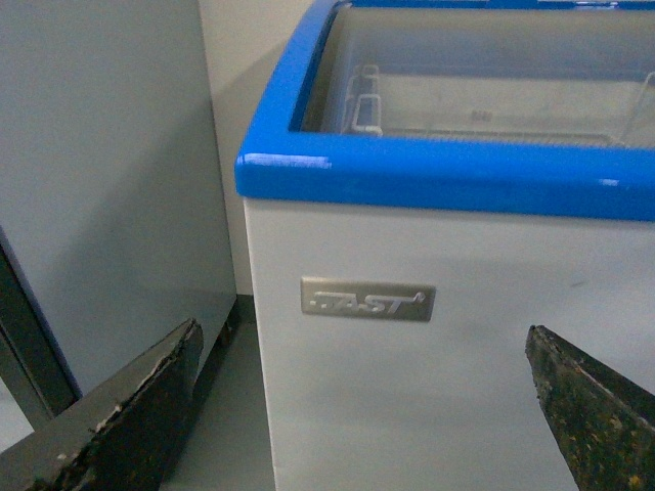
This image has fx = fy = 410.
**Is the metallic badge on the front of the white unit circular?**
No, it is rectangular.

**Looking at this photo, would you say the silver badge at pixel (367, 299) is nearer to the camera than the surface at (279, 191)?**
no

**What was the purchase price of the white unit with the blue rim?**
The purchase price cannot be determined from the photo.

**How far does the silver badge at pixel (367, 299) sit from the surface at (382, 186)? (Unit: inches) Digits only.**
2.8

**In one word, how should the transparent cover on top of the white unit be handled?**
Gently

